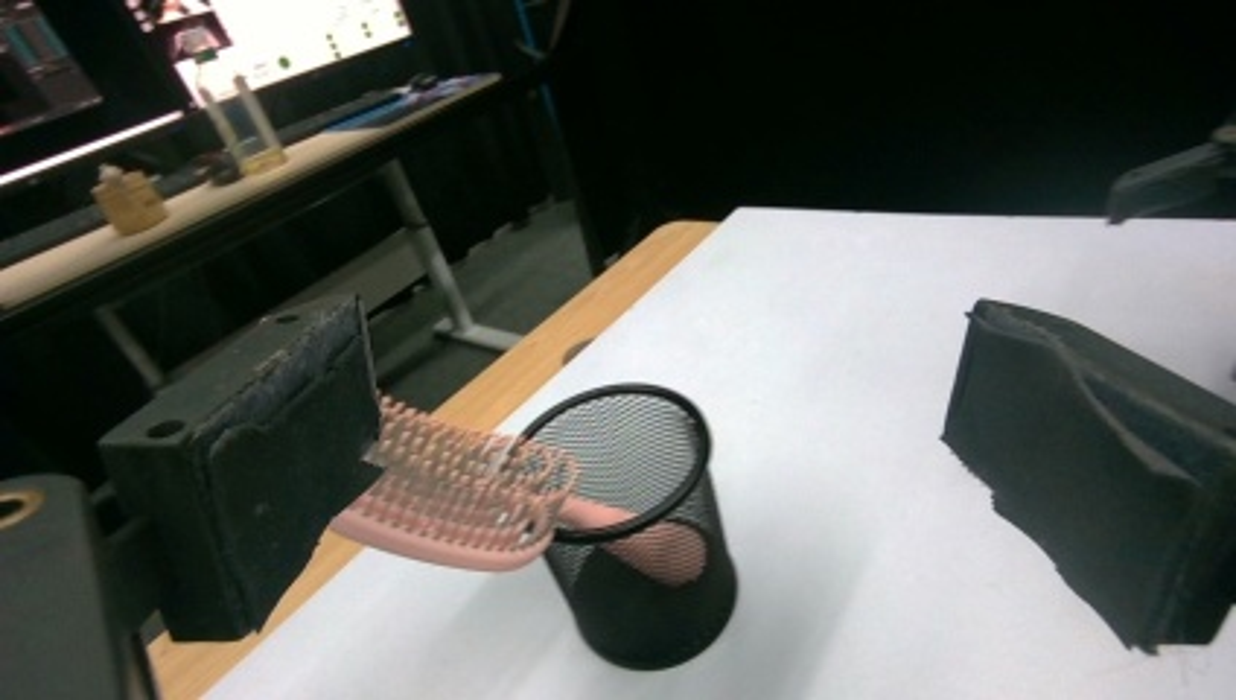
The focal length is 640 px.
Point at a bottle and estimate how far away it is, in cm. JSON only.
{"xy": [234, 109], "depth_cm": 113.6}
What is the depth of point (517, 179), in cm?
260.6
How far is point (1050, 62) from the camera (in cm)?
90.4
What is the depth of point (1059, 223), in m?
0.490
